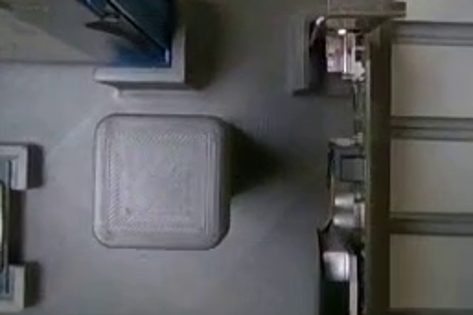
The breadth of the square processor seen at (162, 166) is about 2.8 centimeters.
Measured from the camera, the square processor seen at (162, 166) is 15.3 centimeters away.
